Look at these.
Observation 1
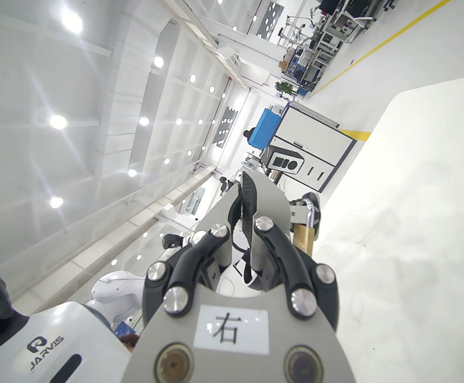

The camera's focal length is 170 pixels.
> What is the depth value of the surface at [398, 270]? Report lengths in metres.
It's about 0.24m away.
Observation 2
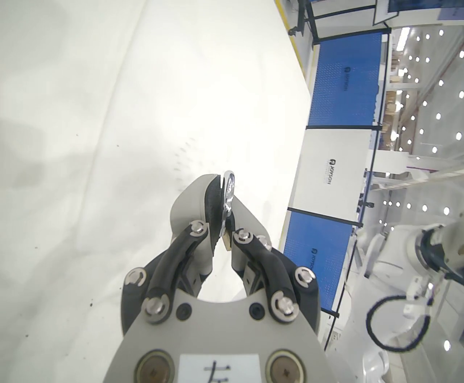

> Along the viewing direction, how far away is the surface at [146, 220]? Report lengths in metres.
Around 0.17m.
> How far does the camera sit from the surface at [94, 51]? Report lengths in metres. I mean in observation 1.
2.25m.
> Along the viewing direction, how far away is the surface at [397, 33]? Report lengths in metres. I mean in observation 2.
About 2.26m from the camera.
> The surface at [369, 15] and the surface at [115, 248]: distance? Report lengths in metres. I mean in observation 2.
It's about 3.89m.
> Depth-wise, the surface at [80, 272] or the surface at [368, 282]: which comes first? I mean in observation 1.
It looks like the surface at [368, 282] is nearer.
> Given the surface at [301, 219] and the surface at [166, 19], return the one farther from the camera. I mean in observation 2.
The surface at [301, 219] is farther.
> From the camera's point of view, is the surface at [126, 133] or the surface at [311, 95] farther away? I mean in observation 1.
The surface at [311, 95] is deeper.
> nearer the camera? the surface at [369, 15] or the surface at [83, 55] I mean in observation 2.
The surface at [83, 55] is nearer.
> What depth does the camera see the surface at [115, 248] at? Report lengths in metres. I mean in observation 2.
0.15m, roughly.
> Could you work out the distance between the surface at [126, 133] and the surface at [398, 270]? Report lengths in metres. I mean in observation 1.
The distance is about 4.22m.
